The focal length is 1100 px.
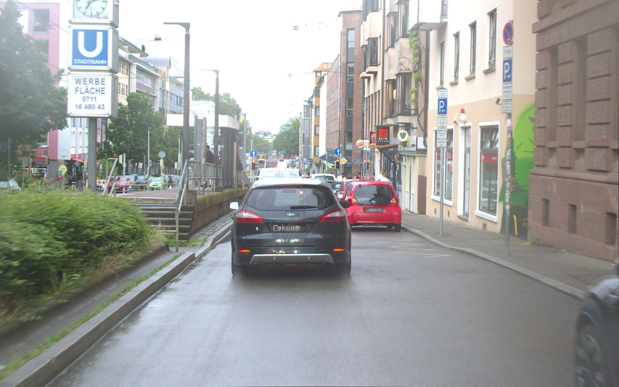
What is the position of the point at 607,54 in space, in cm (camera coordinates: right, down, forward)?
(533, -238, 1963)

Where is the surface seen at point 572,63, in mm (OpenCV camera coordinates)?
(5241, -2476, 21873)

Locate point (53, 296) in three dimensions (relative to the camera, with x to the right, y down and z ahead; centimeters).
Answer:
(-263, 110, 1146)

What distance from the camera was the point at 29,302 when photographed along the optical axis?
32.8ft

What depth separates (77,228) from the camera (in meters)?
12.3

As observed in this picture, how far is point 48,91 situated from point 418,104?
90.9 ft

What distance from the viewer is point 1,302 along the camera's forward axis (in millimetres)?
9398

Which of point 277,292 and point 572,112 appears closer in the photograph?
point 277,292

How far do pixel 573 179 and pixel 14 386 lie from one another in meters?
15.9

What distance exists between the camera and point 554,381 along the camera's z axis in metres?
8.23

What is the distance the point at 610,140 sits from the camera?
19175 mm

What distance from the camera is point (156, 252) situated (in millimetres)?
17455

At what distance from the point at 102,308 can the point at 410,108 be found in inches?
1483

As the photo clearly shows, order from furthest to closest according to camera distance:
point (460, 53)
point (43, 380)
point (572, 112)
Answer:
point (460, 53)
point (572, 112)
point (43, 380)

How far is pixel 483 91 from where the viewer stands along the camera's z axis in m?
32.6

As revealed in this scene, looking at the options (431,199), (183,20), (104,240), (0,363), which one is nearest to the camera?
(0,363)

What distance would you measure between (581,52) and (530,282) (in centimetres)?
702

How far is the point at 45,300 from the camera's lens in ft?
35.5

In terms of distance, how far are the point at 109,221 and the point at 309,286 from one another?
2.97m

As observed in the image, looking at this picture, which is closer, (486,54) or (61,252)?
(61,252)

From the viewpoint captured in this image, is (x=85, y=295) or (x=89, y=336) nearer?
(x=89, y=336)

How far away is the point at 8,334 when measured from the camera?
8726 mm

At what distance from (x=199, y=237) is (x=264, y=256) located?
9.09m
